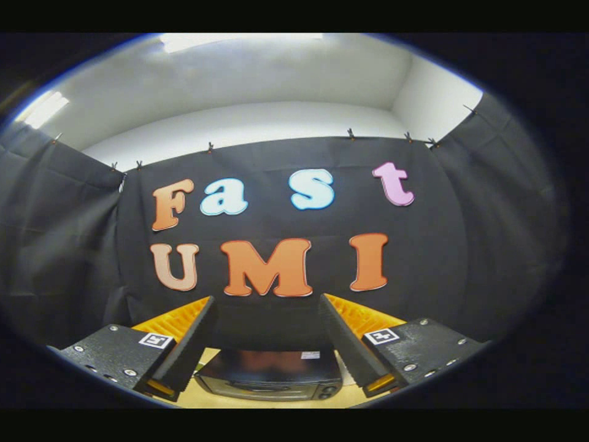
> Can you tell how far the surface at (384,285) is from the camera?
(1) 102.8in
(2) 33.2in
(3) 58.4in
2
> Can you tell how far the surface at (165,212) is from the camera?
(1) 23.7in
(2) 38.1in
2
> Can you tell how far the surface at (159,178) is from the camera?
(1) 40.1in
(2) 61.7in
1
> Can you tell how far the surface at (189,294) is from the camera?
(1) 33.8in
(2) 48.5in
1
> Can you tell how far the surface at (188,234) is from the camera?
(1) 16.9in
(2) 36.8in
2
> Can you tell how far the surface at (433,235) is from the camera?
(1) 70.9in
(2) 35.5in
2
